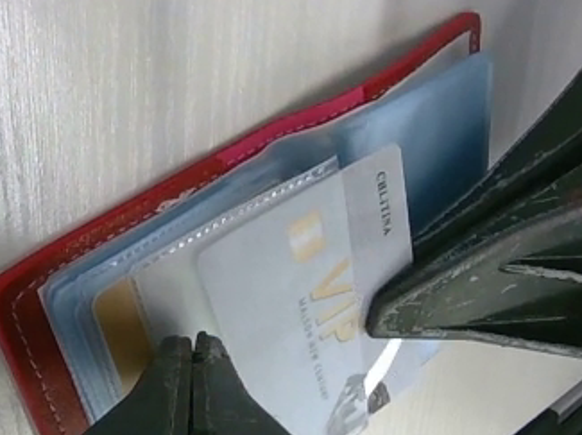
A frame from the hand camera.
* **left or right from the gripper to the card holder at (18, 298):** Left.
